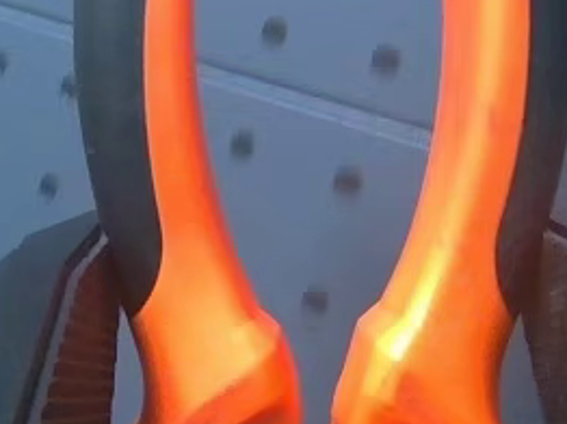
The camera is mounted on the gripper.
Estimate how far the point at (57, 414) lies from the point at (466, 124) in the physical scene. 4.6 cm
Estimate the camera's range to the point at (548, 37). 8.2 cm
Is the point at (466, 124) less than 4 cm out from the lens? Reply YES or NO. NO
